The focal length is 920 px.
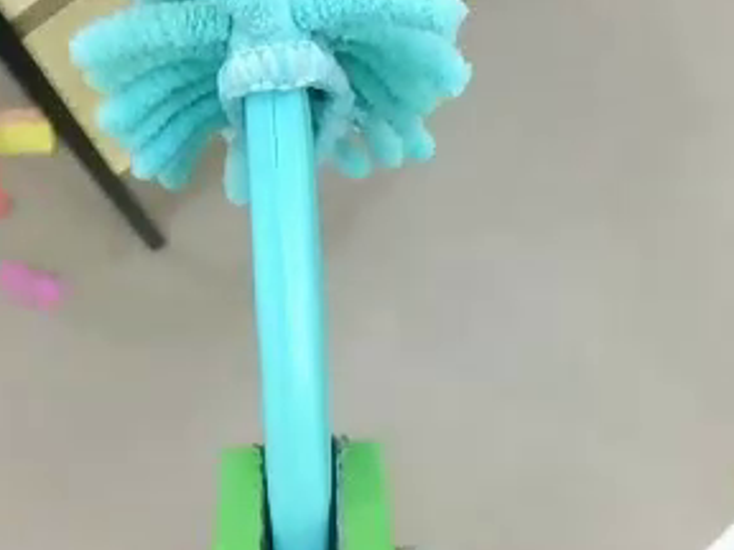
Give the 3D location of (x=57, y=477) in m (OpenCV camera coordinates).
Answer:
(-0.198, 0.133, 0.566)

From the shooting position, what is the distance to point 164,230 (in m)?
0.600

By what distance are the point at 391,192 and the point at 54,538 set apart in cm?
31.8

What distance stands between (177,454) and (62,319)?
0.117 metres

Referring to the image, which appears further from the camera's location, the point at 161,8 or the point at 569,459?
the point at 569,459

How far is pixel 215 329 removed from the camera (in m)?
0.590

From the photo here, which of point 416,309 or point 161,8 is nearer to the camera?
point 161,8

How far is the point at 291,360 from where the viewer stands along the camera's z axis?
5.02 inches

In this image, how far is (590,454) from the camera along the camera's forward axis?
23.24 inches

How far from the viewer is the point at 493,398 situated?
0.593 metres

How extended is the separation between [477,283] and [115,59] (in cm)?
48.9

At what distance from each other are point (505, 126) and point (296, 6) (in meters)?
0.515

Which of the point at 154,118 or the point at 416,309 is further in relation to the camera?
the point at 416,309

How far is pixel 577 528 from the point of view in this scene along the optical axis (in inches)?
22.91

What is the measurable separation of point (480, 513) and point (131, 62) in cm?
49.8

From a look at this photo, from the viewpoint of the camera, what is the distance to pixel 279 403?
12.7cm

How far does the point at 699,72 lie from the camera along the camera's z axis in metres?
0.640

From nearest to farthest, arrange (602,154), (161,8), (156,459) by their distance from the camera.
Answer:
(161,8) < (156,459) < (602,154)

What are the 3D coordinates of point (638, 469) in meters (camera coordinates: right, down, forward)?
(0.182, 0.129, 0.591)

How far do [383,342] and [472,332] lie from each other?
5.9 centimetres

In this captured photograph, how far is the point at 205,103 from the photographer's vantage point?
0.461ft

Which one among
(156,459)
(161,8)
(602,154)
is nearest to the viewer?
(161,8)

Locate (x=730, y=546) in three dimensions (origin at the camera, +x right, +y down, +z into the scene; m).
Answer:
(0.313, 0.229, 0.727)
